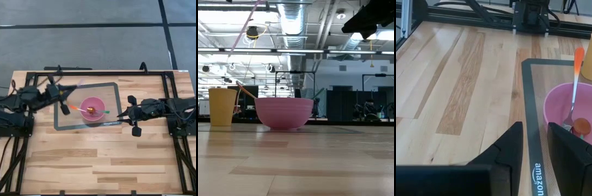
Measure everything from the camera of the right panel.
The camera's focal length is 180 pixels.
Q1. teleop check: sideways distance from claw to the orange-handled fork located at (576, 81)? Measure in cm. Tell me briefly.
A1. It's 9.8 cm right.

